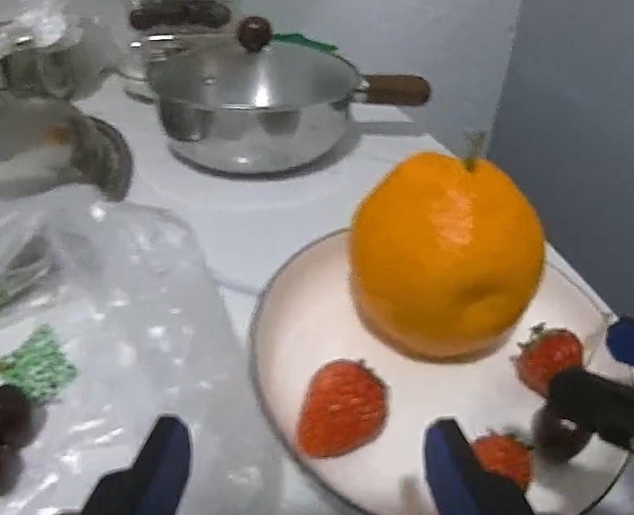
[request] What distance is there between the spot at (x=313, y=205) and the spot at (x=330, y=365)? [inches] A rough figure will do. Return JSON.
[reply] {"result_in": 7}
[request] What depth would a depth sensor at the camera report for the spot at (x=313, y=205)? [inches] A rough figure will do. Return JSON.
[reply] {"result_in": 14}
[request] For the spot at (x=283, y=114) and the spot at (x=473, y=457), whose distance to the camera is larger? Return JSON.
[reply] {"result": "spot at (x=283, y=114)"}
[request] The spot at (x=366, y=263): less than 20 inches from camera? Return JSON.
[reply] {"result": true}
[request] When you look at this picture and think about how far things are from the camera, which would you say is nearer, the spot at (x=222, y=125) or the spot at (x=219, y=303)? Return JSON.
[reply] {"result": "spot at (x=219, y=303)"}
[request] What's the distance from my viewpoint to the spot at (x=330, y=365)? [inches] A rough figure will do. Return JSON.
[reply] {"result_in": 8}
